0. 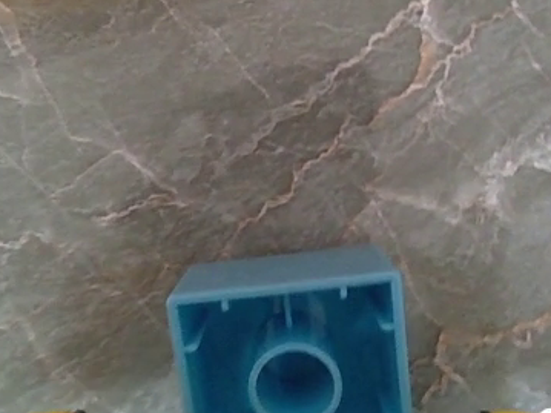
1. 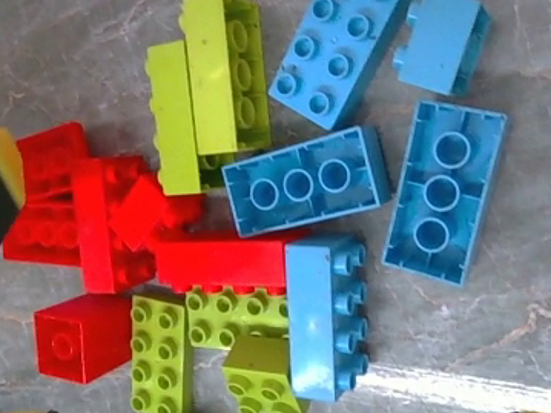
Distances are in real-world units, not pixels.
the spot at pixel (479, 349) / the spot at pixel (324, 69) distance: 12.7cm
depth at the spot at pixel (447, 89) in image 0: 10.0cm
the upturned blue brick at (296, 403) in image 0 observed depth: 9.0cm
